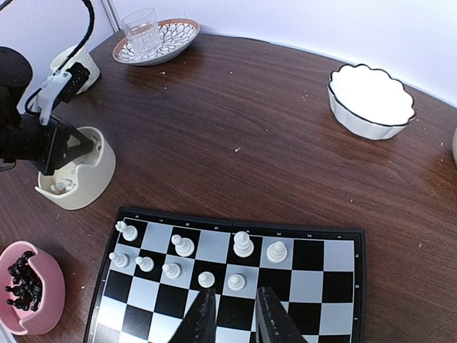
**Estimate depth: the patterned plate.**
52.2 centimetres

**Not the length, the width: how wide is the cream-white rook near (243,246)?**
1.9 centimetres

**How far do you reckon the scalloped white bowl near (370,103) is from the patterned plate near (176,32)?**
46.6 centimetres

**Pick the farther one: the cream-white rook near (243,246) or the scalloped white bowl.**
the scalloped white bowl

